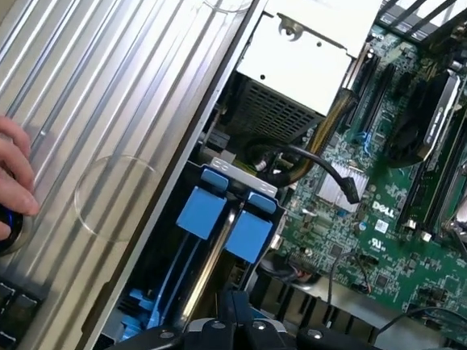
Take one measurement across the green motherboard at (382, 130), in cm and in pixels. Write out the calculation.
Physical size ≈ 30.3 cm
Edge pixels: (372, 297), (389, 34)
Apparent size = sqrt((389 - 372)^2 + (297 - 34)^2) = 264 px
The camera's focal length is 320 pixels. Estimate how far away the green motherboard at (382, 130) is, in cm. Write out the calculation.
Distance = focal length * physical size / apparent size = 320 * 30.3 / 264 = 36.7 cm
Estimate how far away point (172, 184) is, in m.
0.179
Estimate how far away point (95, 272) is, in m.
0.340
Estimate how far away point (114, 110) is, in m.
0.360
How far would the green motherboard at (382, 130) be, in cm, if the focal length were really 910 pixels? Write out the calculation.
Distance = focal length * physical size / apparent size = 910 * 30.3 / 264 = 104.4 cm
